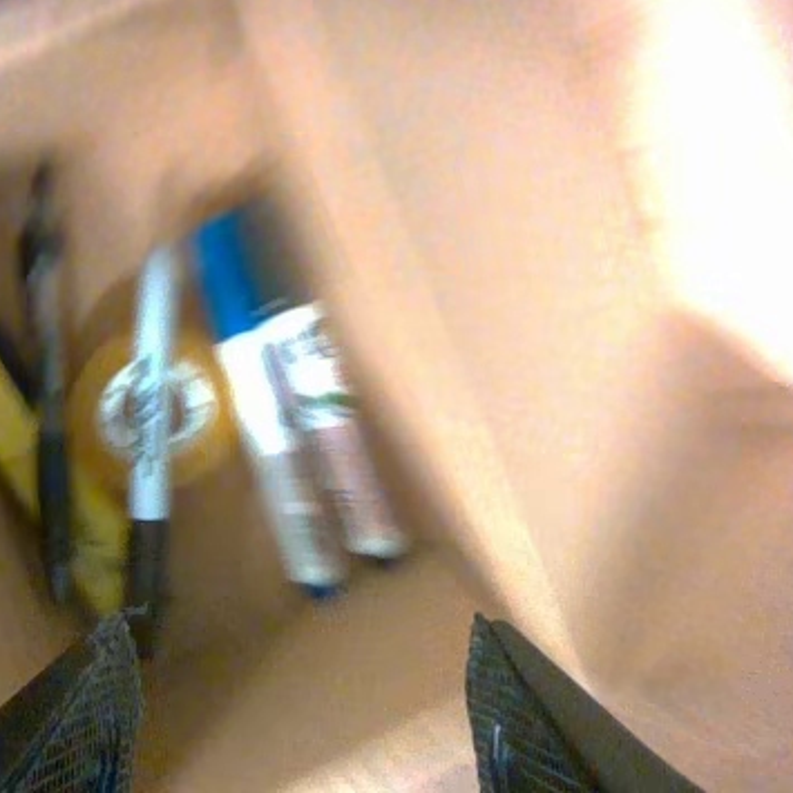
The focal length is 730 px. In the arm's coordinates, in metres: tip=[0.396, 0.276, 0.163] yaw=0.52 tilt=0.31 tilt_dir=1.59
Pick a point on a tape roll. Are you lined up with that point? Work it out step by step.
Tape roll: pixel (193, 405)
Spot straight below the gripper: (238, 419)
Offset right in the picture: about -0.015 m
Offset up in the picture: about 0.005 m
Picture right, in the arm's axes = (cos(yaw), sin(yaw)) = (cos(0.52), sin(0.52)) = (0.868, 0.497)
Picture up, in the arm's axes = (-sin(yaw), cos(yaw)) = (-0.497, 0.868)
Move = offset right * picture right + offset up * picture up = -0.015 * (0.868, 0.497) + 0.005 * (-0.497, 0.868) = (-0.016, -0.003) m
Target = tip + move = (0.396, 0.276) + (-0.016, -0.003) = (0.380, 0.273) m
Length of the move = sqrt((-0.016)^2 + (-0.003)^2) = 0.016 m
Lined up (within 0.02 m)? 0.016 < 0.02, so yes
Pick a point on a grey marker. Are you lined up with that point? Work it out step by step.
Grey marker: pixel (347, 472)
Spot straight below the gripper: (238, 419)
Offset right in the picture: about 0.041 m
Offset up in the picture: about -0.023 m
Picture right, in the arm's axes = (cos(yaw), sin(yaw)) = (cos(0.52), sin(0.52)) = (0.868, 0.497)
Picture up, in the arm's axes = (-sin(yaw), cos(yaw)) = (-0.497, 0.868)
Move = offset right * picture right + offset up * picture up = 0.041 * (0.868, 0.497) + (-0.023) * (-0.497, 0.868) = (0.047, 0.000) m
Target = tip + move = (0.396, 0.276) + (0.047, 0.000) = (0.443, 0.276) m
Length of the move = sqrt(0.047^2 + 0.000^2) = 0.047 m
Lined up (within 0.02 m)? 0.047 >= 0.02, so no
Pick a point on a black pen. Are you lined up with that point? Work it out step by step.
Black pen: pixel (45, 371)
Spot straight below the gripper: (238, 419)
Offset right in the picture: about -0.063 m
Offset up in the picture: about 0.017 m
Picture right, in the arm's axes = (cos(yaw), sin(yaw)) = (cos(0.52), sin(0.52)) = (0.868, 0.497)
Picture up, in the arm's axes = (-sin(yaw), cos(yaw)) = (-0.497, 0.868)
Move = offset right * picture right + offset up * picture up = -0.063 * (0.868, 0.497) + 0.017 * (-0.497, 0.868) = (-0.063, -0.017) m
Target = tip + move = (0.396, 0.276) + (-0.063, -0.017) = (0.333, 0.259) m
Length of the move = sqrt((-0.063)^2 + (-0.017)^2) = 0.065 m
Lined up (within 0.02 m)? 0.065 >= 0.02, so no
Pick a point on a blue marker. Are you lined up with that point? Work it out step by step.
Blue marker: pixel (255, 374)
Spot straight below the gripper: (238, 419)
Offset right in the picture: about 0.007 m
Offset up in the picture: about 0.016 m
Picture right, in the arm's axes = (cos(yaw), sin(yaw)) = (cos(0.52), sin(0.52)) = (0.868, 0.497)
Picture up, in the arm's axes = (-sin(yaw), cos(yaw)) = (-0.497, 0.868)
Move = offset right * picture right + offset up * picture up = 0.007 * (0.868, 0.497) + 0.016 * (-0.497, 0.868) = (-0.002, 0.017) m
Target = tip + move = (0.396, 0.276) + (-0.002, 0.017) = (0.394, 0.293) m
Length of the move = sqrt((-0.002)^2 + 0.017^2) = 0.017 m
Lined up (within 0.02 m)? 0.017 < 0.02, so yes
